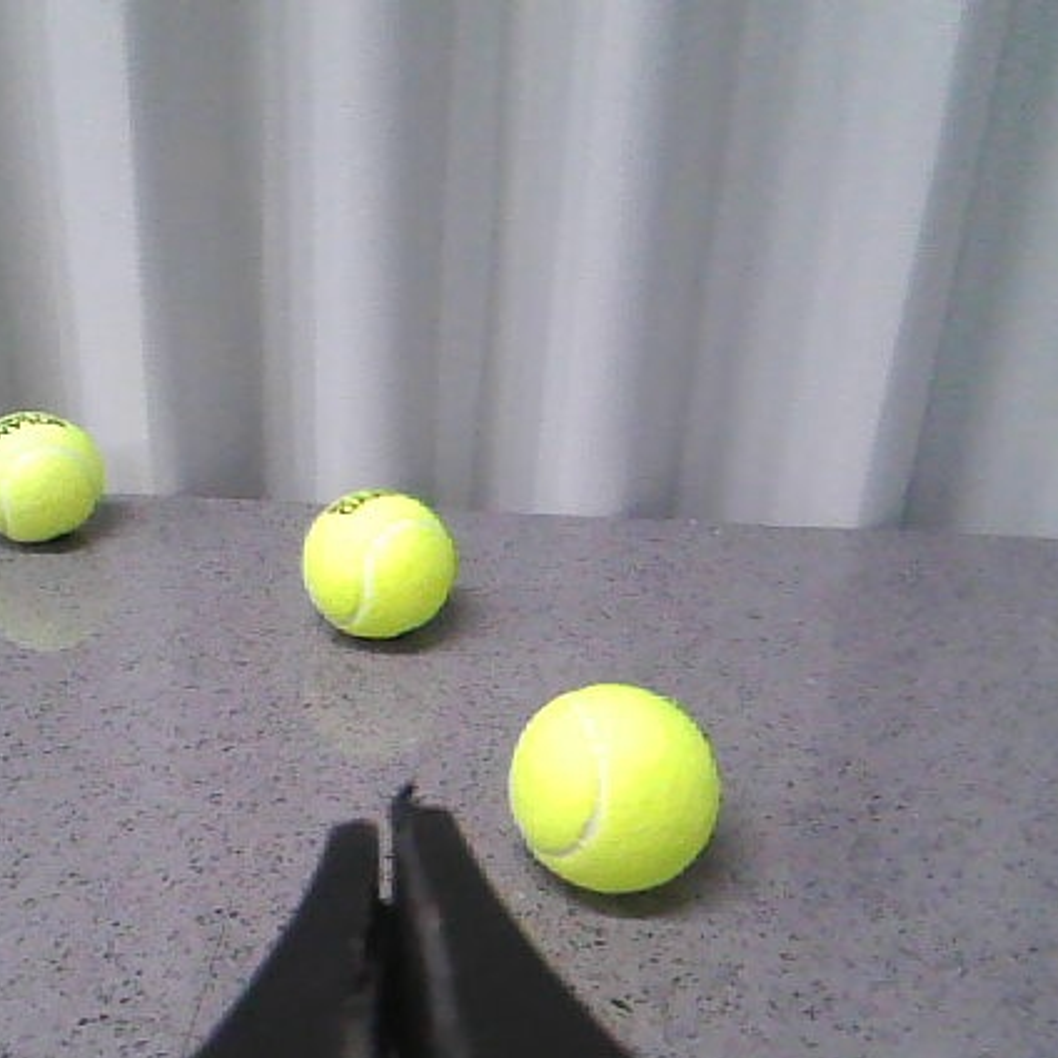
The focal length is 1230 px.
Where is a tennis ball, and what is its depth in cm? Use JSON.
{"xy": [615, 772], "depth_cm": 37.5}
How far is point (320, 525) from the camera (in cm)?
53.7
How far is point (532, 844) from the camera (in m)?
0.396
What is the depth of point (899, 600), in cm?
59.9
